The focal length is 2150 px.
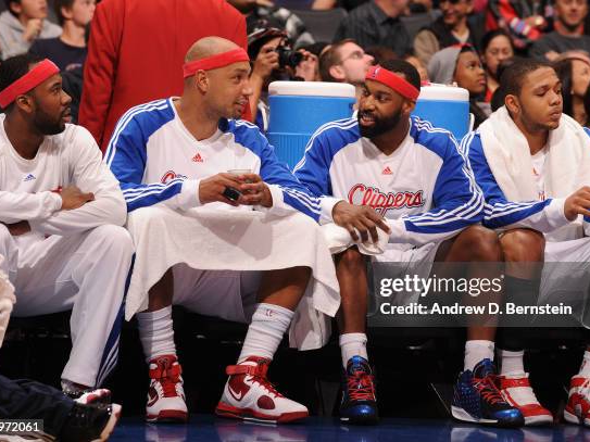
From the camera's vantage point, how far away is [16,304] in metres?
8.21

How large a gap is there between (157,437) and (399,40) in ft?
27.9

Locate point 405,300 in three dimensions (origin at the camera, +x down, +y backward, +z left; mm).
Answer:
(326, -8832, -456)

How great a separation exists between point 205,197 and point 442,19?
806 cm

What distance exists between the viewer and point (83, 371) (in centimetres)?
769

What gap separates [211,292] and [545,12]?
9.31 meters

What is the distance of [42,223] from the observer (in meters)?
7.86

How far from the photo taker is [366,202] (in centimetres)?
903

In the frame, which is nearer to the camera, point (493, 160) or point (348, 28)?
point (493, 160)

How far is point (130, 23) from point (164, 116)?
150 centimetres

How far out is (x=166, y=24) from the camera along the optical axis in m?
10.1

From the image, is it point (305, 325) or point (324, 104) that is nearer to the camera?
point (305, 325)

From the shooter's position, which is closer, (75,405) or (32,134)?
(75,405)

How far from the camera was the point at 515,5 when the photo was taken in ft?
56.4

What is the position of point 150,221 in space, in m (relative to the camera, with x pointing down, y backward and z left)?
(0.00, -8.08, 0.54)

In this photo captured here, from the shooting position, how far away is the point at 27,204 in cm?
779

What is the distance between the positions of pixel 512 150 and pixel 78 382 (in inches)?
98.4

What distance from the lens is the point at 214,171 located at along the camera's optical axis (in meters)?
8.72

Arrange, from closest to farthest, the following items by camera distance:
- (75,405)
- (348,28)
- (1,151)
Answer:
1. (75,405)
2. (1,151)
3. (348,28)

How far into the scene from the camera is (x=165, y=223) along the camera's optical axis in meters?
8.12

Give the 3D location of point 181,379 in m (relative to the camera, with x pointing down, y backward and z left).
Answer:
(0.61, -8.19, 0.43)

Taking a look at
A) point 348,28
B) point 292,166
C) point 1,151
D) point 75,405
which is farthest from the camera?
point 348,28

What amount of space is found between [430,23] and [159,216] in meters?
8.62
